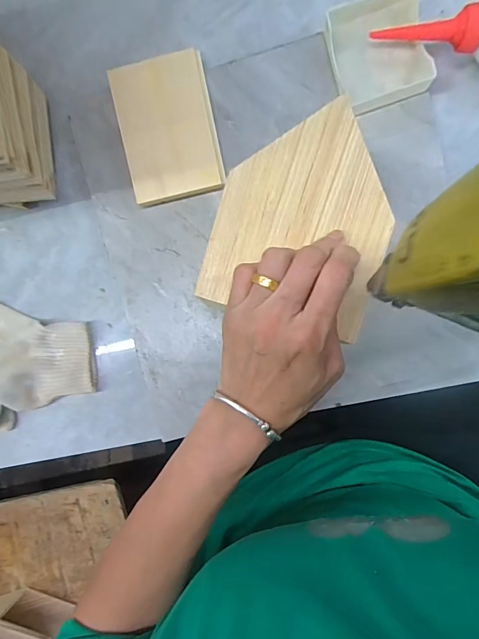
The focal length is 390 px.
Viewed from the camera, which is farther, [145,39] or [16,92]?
[145,39]

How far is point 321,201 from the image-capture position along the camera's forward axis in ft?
0.929

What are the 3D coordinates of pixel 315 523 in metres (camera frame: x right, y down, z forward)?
(0.053, 0.143, 0.250)

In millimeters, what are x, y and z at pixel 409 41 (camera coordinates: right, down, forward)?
(137, -216, 358)

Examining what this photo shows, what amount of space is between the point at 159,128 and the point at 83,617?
378 mm

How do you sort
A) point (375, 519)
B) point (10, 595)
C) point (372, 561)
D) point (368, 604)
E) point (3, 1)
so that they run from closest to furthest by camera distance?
point (368, 604)
point (372, 561)
point (375, 519)
point (3, 1)
point (10, 595)

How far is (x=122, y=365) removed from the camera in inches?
14.35

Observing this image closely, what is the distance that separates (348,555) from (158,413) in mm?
210

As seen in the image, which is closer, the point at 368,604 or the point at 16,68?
the point at 368,604

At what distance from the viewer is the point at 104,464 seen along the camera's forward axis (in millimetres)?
1059

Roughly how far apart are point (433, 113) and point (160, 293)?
0.917 feet

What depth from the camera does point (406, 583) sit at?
187 mm

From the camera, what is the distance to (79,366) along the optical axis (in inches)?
14.22

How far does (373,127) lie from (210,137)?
0.140 m

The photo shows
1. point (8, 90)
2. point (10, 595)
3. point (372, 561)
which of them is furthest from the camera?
point (10, 595)

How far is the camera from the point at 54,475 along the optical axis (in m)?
1.122

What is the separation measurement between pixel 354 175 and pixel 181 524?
26.3 centimetres

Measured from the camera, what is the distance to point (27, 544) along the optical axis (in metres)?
0.600

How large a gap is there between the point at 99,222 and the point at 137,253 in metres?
0.045

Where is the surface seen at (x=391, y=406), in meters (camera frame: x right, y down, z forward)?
(0.187, 0.111, 0.465)

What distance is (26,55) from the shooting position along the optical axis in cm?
38.7

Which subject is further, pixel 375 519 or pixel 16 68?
pixel 16 68

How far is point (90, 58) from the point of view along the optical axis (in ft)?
1.266
